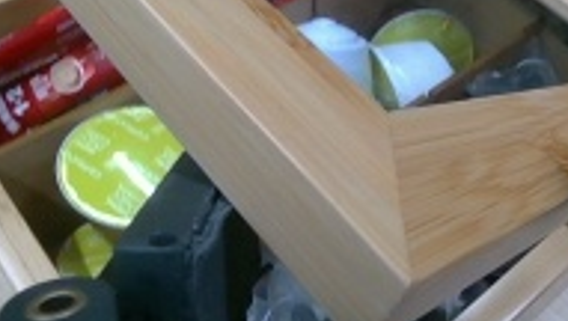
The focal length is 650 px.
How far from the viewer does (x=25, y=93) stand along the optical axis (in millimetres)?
283

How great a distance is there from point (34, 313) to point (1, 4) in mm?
230

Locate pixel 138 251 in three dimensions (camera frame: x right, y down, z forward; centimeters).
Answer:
(-1.5, 1.0, 7.3)

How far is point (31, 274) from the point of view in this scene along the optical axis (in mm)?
202

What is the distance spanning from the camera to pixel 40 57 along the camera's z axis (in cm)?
28.1

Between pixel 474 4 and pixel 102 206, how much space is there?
181 mm

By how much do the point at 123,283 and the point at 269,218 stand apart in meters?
0.02

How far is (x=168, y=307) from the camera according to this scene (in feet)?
0.24

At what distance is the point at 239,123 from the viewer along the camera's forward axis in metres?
0.08

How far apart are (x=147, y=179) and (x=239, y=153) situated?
144 mm

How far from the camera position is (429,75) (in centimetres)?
26.1

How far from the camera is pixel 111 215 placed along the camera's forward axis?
21.4 cm

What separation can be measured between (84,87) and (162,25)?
0.20 meters

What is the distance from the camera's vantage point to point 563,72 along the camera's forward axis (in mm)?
256

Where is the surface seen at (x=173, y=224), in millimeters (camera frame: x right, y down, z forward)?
(-12, 7, 77)

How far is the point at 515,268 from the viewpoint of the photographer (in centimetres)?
19.7

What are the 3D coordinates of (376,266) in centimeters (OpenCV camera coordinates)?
(1.1, 1.2, 7.4)
